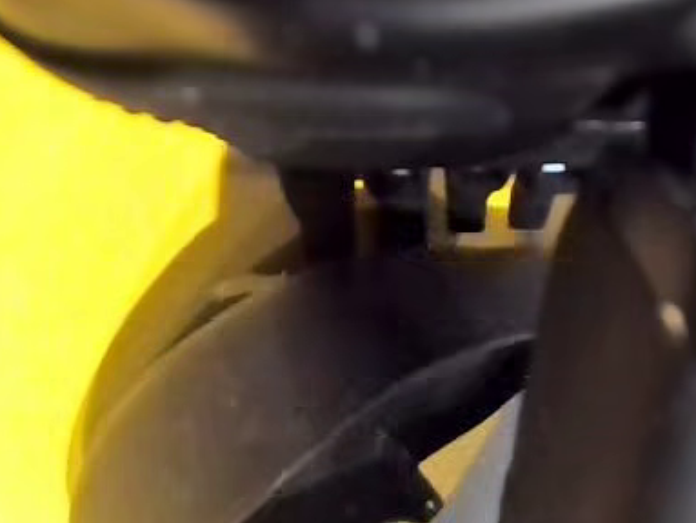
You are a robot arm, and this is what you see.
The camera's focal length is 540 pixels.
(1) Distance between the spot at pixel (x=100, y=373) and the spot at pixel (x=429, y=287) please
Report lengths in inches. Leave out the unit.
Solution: 3.2
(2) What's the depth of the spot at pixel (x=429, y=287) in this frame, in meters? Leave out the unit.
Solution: 0.101
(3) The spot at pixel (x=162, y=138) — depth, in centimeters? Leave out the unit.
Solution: 11.0
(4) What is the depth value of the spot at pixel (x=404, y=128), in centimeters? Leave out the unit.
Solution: 6.0
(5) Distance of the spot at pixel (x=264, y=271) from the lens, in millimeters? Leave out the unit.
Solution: 118
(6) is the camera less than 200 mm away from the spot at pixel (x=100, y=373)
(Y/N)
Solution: Y
